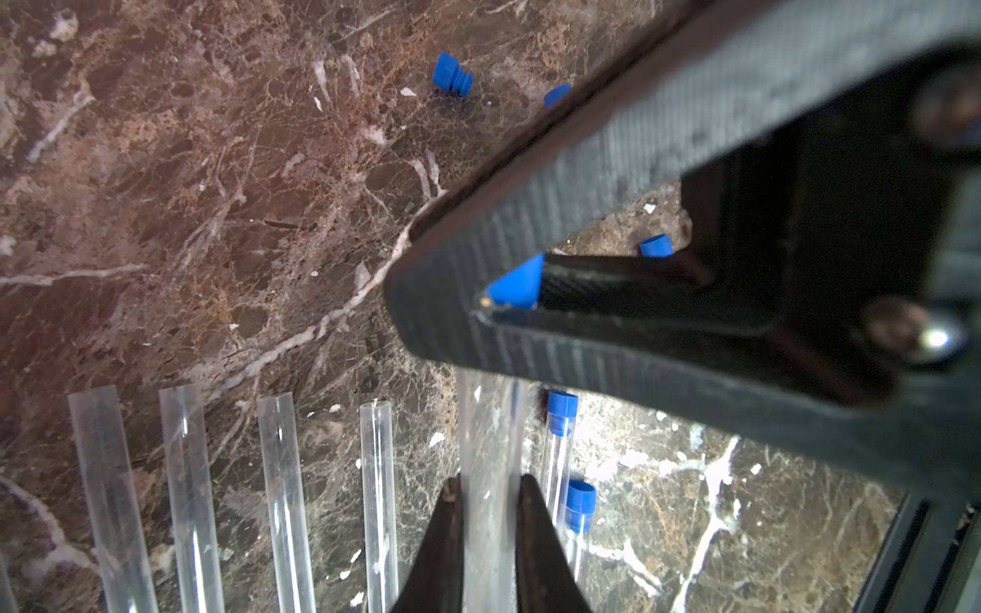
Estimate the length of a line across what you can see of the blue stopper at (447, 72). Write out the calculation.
True size ≈ 2.1 cm
Edge pixels: (435, 66), (471, 84)
Apparent size = sqrt((471 - 435)^2 + (84 - 66)^2) = 40 px
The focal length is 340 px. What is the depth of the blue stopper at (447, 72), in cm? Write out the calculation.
Depth = focal length * true size / apparent size = 340 * 2.1 / 40 = 17.9 cm
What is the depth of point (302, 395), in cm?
17.5
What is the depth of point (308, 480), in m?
0.172
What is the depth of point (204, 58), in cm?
18.4
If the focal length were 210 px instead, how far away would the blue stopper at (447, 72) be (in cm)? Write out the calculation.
Depth = focal length * true size / apparent size = 210 * 2.1 / 40 = 11.0 cm
